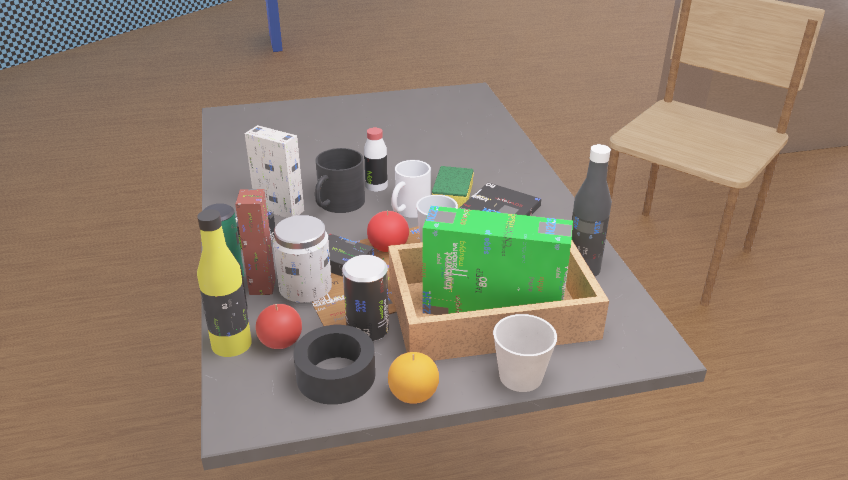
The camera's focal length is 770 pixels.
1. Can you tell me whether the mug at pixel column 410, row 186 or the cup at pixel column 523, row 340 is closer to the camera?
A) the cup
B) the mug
A
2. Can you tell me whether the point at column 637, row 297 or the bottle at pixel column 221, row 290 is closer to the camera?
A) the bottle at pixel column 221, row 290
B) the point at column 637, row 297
A
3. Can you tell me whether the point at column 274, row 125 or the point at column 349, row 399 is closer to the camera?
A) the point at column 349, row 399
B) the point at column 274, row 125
A
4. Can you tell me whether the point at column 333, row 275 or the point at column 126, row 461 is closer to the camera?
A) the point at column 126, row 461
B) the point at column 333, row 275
B
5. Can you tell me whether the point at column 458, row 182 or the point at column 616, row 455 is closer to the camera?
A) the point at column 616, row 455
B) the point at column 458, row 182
B
